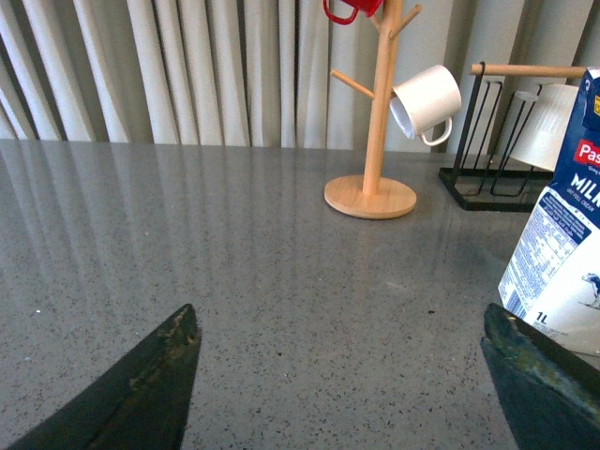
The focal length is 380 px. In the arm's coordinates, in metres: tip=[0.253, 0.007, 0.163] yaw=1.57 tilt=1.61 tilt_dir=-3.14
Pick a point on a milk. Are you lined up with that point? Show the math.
Milk: pixel (562, 235)
Going straight down, the gripper lands: below the picture
Gap right in the picture ~ 0.183 m
Gap up in the picture ~ 0.154 m
Picture right, in the arm's axes = (cos(yaw), sin(yaw)) = (cos(1.57), sin(1.57)) = (0.001, 1.000)
Picture up, in the arm's axes = (-sin(yaw), cos(yaw)) = (-1.000, 0.001)
Move = gap right * picture right + gap up * picture up = 0.183 * (0.001, 1.000) + 0.154 * (-1.000, 0.001) = (-0.154, 0.183) m
Goal = tip + move = (0.253, 0.007) + (-0.154, 0.183) = (0.099, 0.190) m
Distance to move = sqrt((-0.154)**2 + 0.183**2) = 0.239 m
Lined up (within 0.02 m)? 0.239 >= 0.02, so no
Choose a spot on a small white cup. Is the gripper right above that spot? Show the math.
Small white cup: pixel (427, 102)
Going straight down, the gripper lands: below the picture
Gap right in the picture ~ 0.142 m
Gap up in the picture ~ 0.380 m
Picture right, in the arm's axes = (cos(yaw), sin(yaw)) = (cos(1.57), sin(1.57)) = (0.001, 1.000)
Picture up, in the arm's axes = (-sin(yaw), cos(yaw)) = (-1.000, 0.001)
Move = gap right * picture right + gap up * picture up = 0.142 * (0.001, 1.000) + 0.380 * (-1.000, 0.001) = (-0.380, 0.142) m
Goal = tip + move = (0.253, 0.007) + (-0.380, 0.142) = (-0.127, 0.149) m
Distance to move = sqrt((-0.380)**2 + 0.142**2) = 0.406 m
Lined up (within 0.02 m)? 0.406 >= 0.02, so no
